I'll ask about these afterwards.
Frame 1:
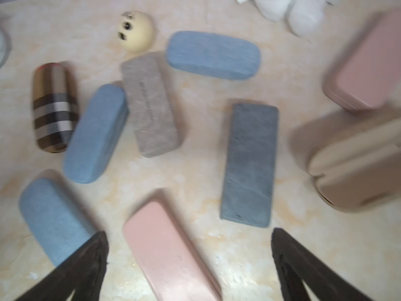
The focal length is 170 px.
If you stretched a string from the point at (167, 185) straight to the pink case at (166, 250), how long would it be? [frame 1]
89 mm
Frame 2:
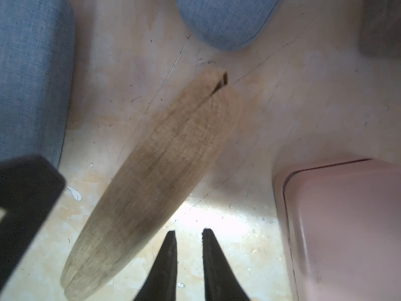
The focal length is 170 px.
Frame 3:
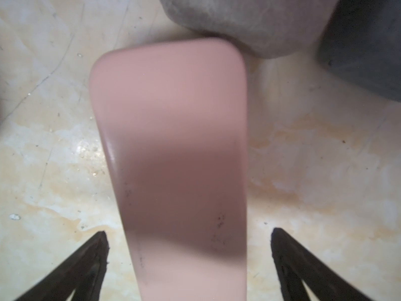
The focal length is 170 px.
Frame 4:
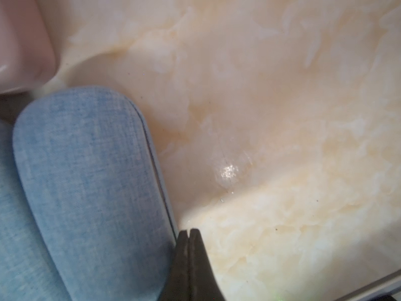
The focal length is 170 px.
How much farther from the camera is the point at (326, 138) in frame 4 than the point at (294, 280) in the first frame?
50 mm
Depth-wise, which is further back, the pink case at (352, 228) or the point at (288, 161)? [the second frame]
The point at (288, 161)
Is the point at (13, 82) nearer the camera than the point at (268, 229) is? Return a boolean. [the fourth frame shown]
True
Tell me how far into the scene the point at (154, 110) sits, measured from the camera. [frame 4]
107 mm
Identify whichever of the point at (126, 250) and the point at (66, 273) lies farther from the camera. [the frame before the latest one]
The point at (126, 250)
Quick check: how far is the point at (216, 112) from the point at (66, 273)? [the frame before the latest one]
88 mm
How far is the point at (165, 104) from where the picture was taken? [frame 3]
75 mm
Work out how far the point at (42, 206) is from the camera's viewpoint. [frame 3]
113 mm
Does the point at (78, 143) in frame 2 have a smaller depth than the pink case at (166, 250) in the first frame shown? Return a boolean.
True
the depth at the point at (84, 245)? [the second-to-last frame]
79 mm
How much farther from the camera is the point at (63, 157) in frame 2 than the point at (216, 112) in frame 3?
71 mm
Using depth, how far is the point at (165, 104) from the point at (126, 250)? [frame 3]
118 mm
